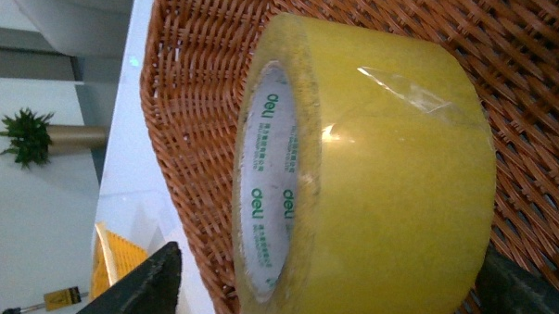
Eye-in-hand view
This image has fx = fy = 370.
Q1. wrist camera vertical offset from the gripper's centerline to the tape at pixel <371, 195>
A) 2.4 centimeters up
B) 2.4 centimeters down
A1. A

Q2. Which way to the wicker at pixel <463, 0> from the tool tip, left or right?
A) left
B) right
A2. B

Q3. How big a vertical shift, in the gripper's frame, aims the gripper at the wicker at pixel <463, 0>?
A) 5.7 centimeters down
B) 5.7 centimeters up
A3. B

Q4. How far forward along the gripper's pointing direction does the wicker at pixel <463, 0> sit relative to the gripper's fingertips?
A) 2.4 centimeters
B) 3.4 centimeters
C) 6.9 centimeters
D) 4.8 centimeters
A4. C

